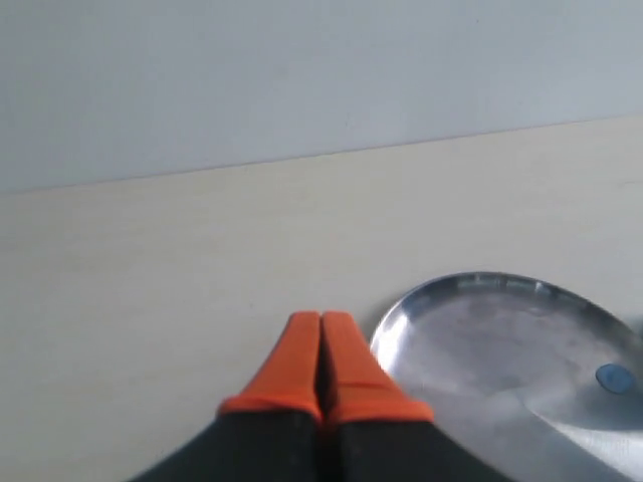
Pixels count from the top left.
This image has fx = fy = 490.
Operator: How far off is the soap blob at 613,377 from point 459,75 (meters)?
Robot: 0.38
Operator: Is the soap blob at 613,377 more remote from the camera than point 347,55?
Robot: No.
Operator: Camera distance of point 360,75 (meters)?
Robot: 0.59
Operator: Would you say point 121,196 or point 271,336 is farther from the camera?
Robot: point 121,196
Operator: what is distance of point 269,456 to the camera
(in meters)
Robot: 0.06
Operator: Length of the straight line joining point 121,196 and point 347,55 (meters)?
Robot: 0.31
